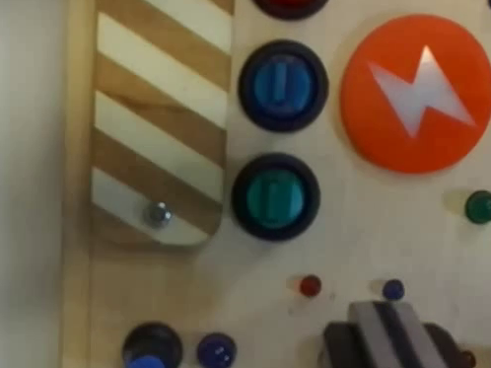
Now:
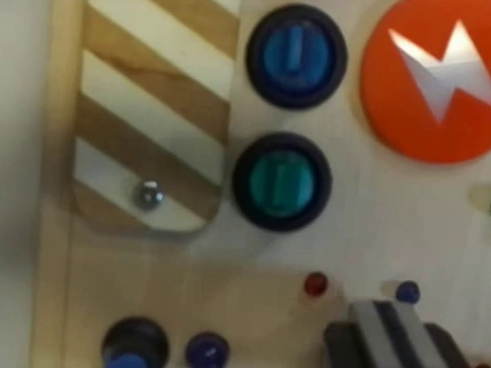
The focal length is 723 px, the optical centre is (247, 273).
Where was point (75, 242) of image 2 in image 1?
[95, 258]
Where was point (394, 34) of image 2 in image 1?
[369, 61]
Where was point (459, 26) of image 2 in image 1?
[427, 51]
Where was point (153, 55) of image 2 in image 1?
[156, 92]
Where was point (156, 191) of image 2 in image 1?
[164, 211]
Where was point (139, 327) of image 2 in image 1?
[155, 331]
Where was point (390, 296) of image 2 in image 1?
[378, 294]
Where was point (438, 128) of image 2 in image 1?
[412, 142]
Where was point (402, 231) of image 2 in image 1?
[385, 235]
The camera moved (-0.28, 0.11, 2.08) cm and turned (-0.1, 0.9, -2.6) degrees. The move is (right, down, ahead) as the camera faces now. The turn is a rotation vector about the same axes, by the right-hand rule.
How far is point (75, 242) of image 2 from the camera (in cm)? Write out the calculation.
In image 1: (95, 258)
Lens distortion: small
With the camera's turn undone = (95, 258) rotated by (0.1, -0.9, 2.6) degrees = (84, 250)
Parallax in x = 84 - 75 = 9 px, too small to triangulate
Depth ≈ 16.6 cm
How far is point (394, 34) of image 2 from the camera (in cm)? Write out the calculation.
In image 1: (369, 61)
Lens distortion: small
With the camera's turn undone = (369, 61) rotated by (0.1, -0.9, 2.6) degrees = (367, 66)
Parallax in y = 66 - 34 = 32 px
Pixels from centre = 66 - 273 = -207 px
Depth = (focal length · move down - pixels from centre · move ahead) / parallax = (723 · 0.11 - (-207) · 2.08) / 32 = (79.53 - (-430.56)) / 32 = 510.09 / 32 = 15.9 cm
